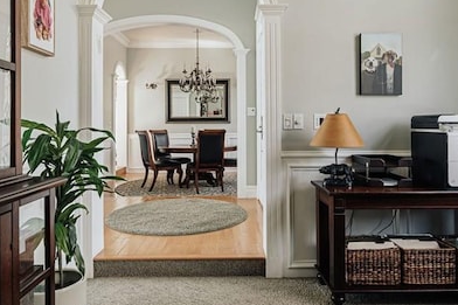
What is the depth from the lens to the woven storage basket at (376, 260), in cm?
236.1
